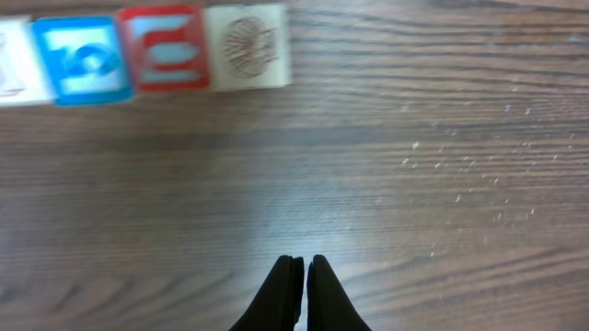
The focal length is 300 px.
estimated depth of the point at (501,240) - 200 millimeters
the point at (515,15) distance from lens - 145 millimeters
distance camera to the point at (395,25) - 142 millimeters
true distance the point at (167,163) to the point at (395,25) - 133 millimeters
